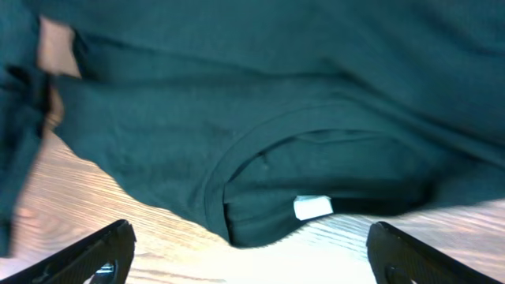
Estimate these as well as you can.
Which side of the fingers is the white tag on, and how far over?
It's 5.2 cm right.
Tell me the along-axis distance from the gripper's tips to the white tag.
Roughly 10.3 cm.
